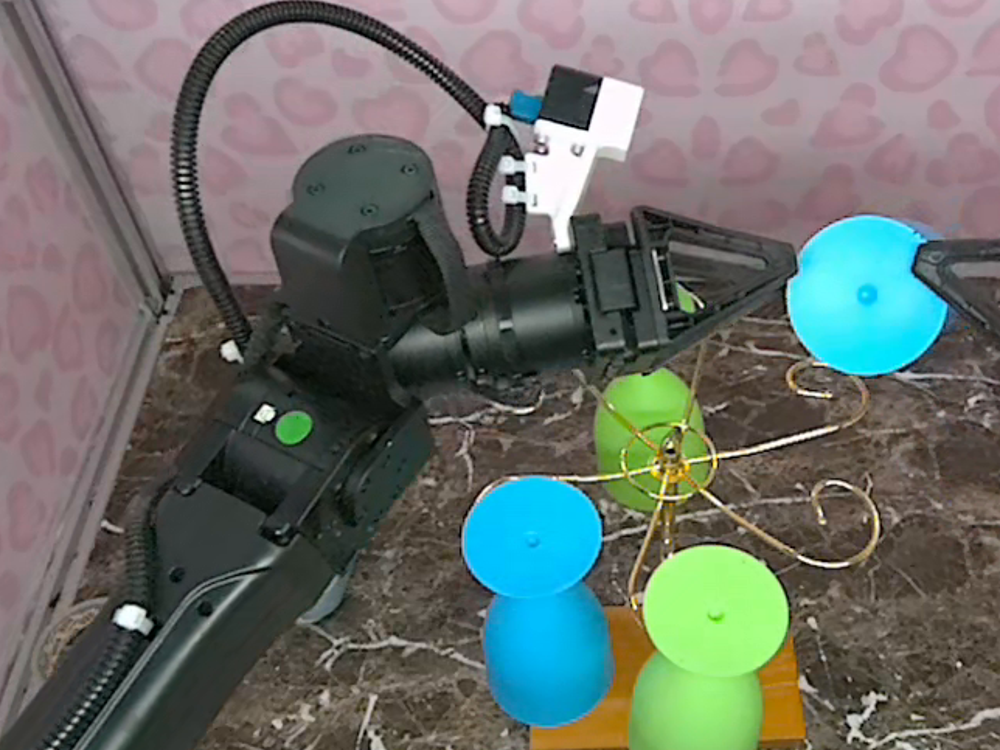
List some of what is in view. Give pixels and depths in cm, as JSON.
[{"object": "orange wooden rack base", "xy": [781, 694], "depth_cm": 91.8}]
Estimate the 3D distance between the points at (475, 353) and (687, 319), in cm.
9.6
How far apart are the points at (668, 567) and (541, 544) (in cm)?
7.1
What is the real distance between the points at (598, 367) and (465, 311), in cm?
6.4
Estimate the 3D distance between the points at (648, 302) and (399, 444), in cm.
12.2
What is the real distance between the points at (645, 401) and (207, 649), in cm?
38.7
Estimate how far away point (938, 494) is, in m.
1.05
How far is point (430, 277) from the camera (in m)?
0.48
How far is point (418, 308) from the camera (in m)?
0.49
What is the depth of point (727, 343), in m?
1.17
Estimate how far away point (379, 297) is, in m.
0.47
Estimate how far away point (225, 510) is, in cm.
46.1
